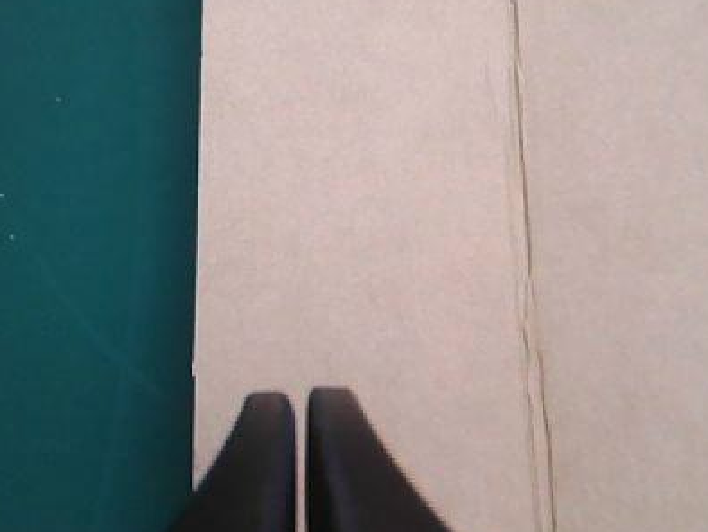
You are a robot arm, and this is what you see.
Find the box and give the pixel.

(624, 193)

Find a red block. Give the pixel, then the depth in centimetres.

Can't see any red block

